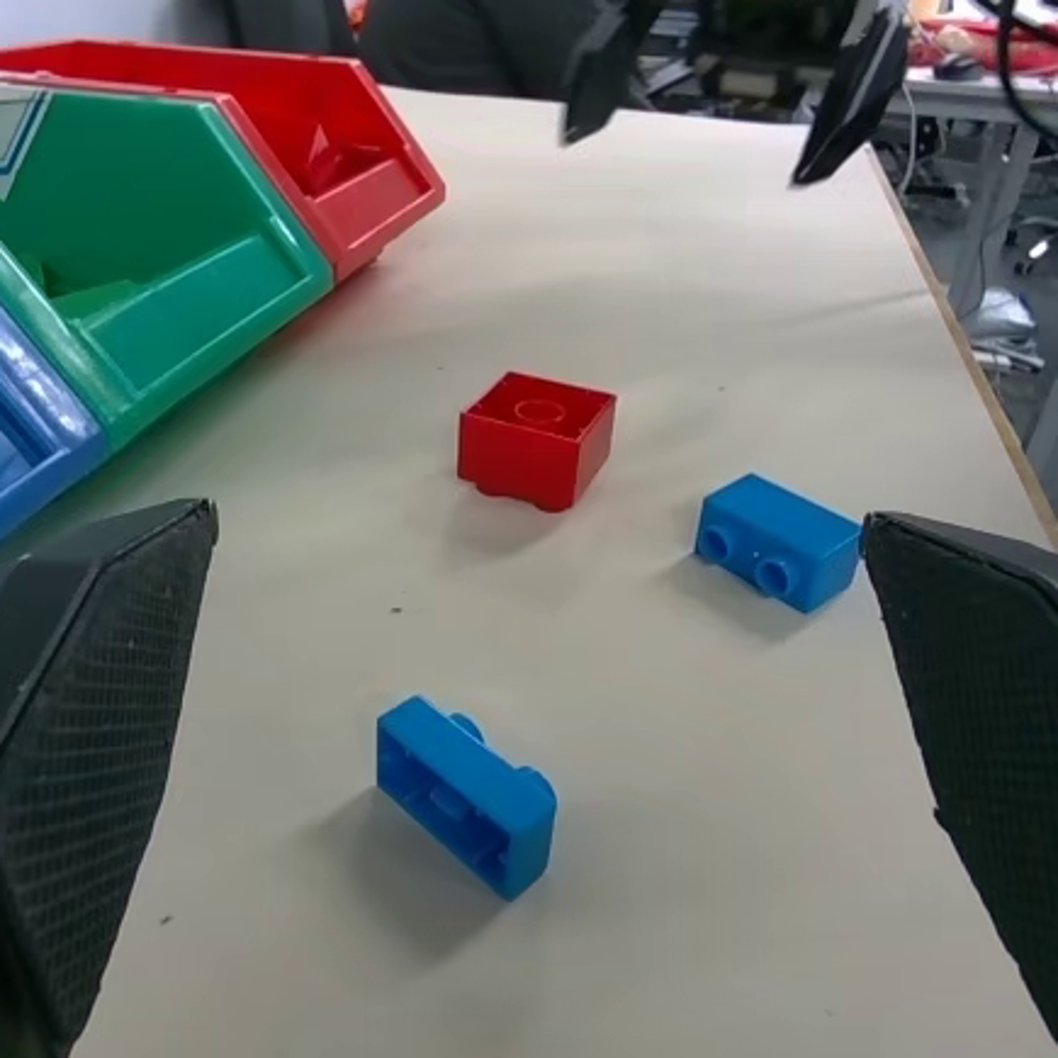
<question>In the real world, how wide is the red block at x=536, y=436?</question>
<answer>around 0.038 m</answer>
